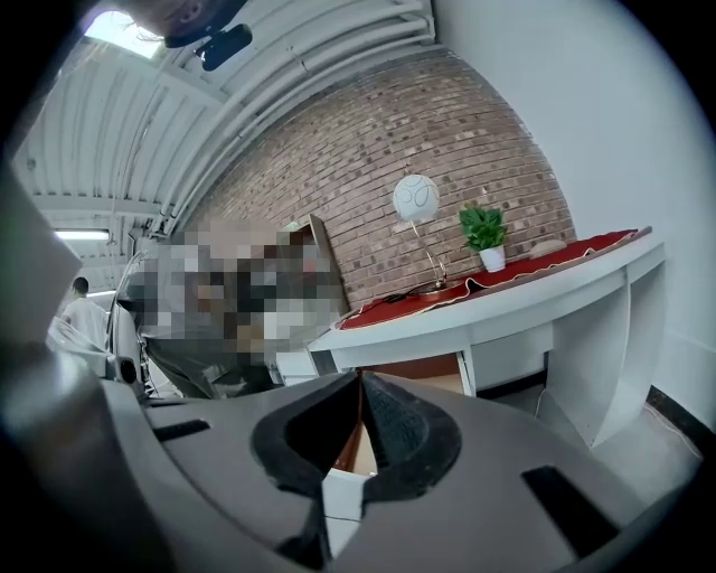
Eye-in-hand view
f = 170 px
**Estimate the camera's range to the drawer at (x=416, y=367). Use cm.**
43.3 centimetres from the camera.

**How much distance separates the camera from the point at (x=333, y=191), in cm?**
Close to 98.0 centimetres.

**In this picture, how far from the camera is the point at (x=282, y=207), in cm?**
It's 112.5 centimetres away.

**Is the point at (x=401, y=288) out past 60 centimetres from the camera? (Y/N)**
Y

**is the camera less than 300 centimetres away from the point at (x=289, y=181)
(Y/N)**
Y

